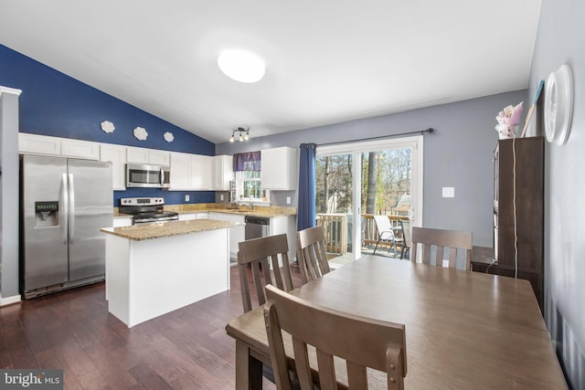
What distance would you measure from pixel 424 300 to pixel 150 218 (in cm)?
435

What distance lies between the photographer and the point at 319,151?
4.43 m

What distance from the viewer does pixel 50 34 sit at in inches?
126

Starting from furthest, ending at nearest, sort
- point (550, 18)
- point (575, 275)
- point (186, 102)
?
point (186, 102) → point (550, 18) → point (575, 275)

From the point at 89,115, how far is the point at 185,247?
3.08 metres

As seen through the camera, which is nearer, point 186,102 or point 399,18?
point 399,18

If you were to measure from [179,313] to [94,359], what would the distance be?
81 centimetres

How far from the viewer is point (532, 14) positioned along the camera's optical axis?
196cm

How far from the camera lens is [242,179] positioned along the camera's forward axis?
5758mm

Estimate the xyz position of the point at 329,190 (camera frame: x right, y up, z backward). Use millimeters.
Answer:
(616, 76, -4520)

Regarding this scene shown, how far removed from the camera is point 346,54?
8.60ft

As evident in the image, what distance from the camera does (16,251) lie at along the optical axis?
3096 mm

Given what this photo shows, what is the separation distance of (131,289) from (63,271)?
166cm

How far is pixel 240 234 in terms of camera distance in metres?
4.80

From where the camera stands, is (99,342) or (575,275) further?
(99,342)

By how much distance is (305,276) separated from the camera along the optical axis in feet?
5.68

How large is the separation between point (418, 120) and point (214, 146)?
4374mm

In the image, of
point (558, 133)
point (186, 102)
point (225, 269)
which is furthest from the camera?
point (186, 102)

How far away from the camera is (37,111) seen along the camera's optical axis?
3.82 meters

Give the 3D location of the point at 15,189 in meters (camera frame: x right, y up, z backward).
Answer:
(-3.11, 0.06, -3.04)

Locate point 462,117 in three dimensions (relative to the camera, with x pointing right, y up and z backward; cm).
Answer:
(197, 90, -315)

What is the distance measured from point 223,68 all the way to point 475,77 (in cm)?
263

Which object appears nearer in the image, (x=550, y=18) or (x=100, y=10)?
(x=550, y=18)
